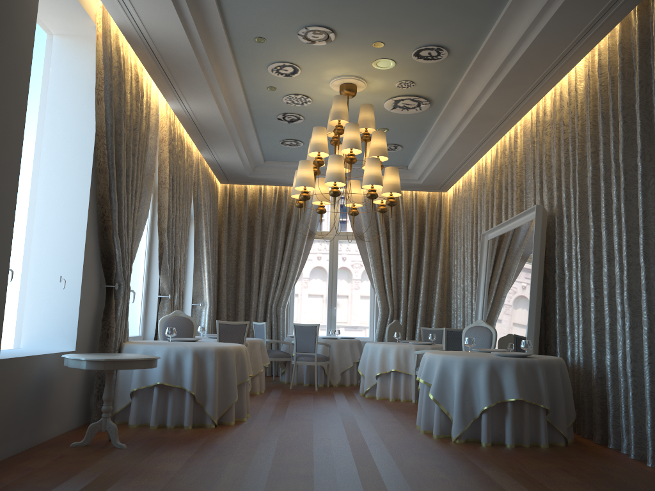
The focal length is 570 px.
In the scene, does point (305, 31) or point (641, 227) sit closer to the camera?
point (641, 227)

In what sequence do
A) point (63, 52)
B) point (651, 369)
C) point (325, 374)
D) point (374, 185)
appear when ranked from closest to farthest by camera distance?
point (651, 369), point (63, 52), point (374, 185), point (325, 374)

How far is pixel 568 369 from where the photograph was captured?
6.49m

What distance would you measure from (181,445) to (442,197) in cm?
886

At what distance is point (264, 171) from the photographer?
1161 centimetres

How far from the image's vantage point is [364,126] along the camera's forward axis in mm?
7432

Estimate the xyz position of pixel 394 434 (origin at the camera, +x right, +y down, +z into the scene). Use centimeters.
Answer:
(70, 195, 585)

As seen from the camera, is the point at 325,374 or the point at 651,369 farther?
the point at 325,374

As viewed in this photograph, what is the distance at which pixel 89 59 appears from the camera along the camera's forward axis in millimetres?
5992

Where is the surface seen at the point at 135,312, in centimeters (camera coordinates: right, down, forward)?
(-286, 99, 844)

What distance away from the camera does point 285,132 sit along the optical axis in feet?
31.6

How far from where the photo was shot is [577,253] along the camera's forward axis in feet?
20.6

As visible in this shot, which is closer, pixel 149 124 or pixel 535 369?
pixel 535 369

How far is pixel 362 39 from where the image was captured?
645 cm

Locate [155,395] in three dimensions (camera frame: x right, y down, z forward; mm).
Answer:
(-1762, 1533, 5797)

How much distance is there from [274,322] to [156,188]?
4.27 meters

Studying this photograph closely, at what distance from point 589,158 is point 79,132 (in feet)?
17.7

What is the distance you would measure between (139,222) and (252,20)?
2.82 meters

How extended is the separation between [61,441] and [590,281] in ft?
17.6

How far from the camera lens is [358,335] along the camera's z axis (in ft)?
61.6

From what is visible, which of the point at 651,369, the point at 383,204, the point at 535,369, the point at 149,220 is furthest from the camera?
the point at 149,220

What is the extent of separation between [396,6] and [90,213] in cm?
378

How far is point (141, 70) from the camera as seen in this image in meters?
7.05
